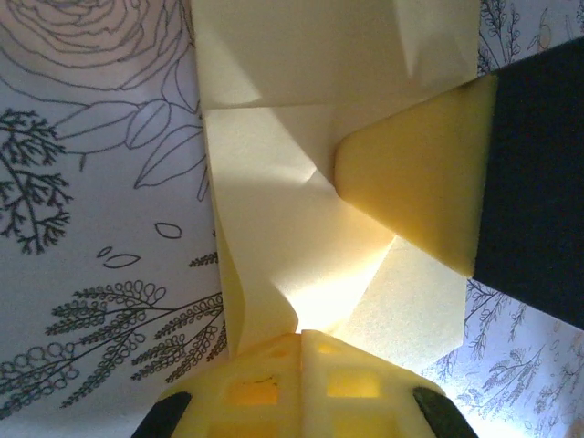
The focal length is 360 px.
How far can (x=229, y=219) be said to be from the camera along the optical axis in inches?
3.07

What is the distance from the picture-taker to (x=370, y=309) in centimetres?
10.9

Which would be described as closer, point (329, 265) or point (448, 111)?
point (448, 111)

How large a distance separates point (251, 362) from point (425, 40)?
0.10m

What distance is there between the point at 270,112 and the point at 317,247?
0.04 m

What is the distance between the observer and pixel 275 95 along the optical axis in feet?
0.26

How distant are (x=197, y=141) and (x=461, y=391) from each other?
148 millimetres

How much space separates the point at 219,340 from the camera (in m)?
0.08

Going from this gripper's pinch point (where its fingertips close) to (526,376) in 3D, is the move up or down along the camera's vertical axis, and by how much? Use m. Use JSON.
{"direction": "down", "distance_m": 0.049}

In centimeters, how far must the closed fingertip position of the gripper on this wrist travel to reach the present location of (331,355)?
1.8

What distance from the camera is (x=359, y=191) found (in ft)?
0.27

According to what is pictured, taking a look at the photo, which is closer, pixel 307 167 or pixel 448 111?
pixel 448 111

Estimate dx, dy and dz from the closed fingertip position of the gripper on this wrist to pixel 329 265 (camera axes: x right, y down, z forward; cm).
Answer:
(0.8, -2.2, 0.2)

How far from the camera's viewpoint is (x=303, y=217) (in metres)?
0.09

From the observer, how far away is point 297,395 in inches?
2.44

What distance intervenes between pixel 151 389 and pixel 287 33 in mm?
83

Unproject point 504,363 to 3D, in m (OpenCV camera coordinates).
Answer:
(0.100, 0.069, 0.169)

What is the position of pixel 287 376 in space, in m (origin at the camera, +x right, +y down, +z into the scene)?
(-0.001, 0.030, 0.069)

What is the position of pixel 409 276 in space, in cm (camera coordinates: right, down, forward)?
(3.8, 1.9, 11.7)

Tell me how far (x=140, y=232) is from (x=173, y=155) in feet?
0.05

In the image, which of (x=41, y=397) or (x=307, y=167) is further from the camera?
(x=307, y=167)

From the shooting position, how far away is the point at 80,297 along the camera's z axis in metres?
0.07

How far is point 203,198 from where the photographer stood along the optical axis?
0.07m

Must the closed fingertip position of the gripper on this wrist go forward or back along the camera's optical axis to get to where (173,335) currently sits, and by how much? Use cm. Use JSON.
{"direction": "back", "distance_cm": 1.8}

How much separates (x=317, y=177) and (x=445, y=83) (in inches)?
2.29
